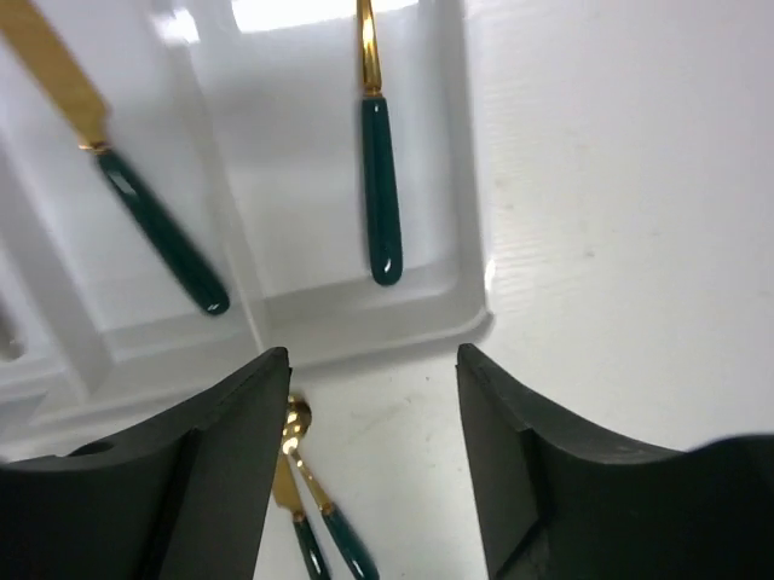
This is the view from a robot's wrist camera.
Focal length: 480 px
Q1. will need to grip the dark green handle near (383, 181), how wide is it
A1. 1.3 centimeters

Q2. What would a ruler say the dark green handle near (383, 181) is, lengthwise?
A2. 8.1 centimeters

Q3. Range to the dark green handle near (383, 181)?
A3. 20.1 centimeters

